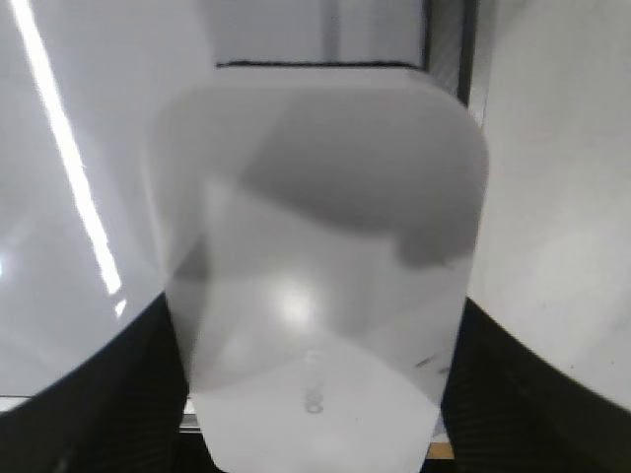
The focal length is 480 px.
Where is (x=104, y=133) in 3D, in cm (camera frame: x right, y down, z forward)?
(-6.5, -2.6, 14.9)

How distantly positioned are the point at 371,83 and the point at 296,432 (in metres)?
0.09

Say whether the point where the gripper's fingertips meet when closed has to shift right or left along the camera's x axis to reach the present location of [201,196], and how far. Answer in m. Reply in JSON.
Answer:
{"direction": "left", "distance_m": 0.019}

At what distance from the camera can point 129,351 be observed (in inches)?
3.47

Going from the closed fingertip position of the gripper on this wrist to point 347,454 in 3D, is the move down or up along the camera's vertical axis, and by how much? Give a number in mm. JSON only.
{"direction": "down", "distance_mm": 40}

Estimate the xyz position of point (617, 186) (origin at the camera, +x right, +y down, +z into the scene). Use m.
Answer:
(0.097, -0.010, 0.158)

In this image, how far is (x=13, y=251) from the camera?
17.9 cm

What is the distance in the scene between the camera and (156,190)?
0.09 m

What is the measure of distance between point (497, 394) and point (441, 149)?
0.135 feet

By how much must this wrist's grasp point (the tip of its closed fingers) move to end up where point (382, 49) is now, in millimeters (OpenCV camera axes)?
(18, -70, 8)

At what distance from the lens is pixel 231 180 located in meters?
0.08

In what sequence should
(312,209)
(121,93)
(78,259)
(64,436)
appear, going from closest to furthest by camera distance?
(64,436), (312,209), (121,93), (78,259)

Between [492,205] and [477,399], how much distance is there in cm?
9.1

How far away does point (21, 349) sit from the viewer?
21.0 cm

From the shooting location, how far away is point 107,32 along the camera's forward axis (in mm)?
131

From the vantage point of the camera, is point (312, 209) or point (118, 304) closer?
point (312, 209)

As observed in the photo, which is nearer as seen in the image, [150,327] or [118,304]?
[150,327]

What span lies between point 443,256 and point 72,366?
0.19m

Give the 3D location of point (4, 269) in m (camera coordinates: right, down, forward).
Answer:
(-0.119, 0.019, 0.185)

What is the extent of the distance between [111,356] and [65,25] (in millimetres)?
93

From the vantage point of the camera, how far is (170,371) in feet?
0.32

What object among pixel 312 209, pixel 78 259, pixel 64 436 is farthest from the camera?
pixel 78 259

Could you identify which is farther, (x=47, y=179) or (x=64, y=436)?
(x=47, y=179)

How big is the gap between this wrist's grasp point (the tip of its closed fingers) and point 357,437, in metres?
0.03

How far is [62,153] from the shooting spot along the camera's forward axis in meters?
0.15

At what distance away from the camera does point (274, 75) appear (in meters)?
0.08

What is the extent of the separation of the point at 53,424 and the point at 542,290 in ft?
0.56
